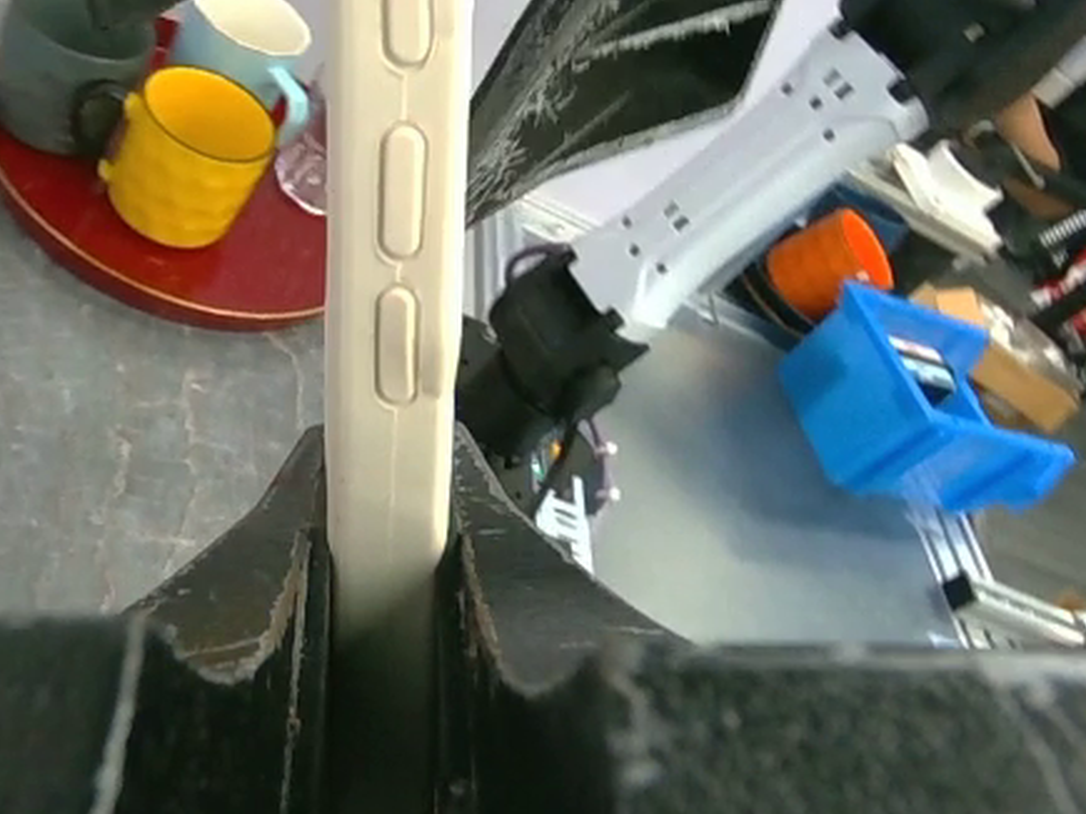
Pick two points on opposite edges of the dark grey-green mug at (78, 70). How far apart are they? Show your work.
Real size: about 8.2 cm
Edge pixels: (4, 28), (123, 96)
Size in pixels = sqrt((123 - 4)^2 + (96 - 28)^2) = 137 px
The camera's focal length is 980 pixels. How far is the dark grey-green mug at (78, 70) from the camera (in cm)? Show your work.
Distance = focal length * real size / size in pixels = 980 * 8.2 / 137 = 58.7 cm
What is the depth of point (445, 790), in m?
0.095
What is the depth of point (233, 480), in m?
0.550
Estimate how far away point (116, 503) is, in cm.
50.6
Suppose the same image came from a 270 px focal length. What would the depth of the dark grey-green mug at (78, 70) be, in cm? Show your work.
Distance = focal length * real size / size in pixels = 270 * 8.2 / 137 = 16.2 cm
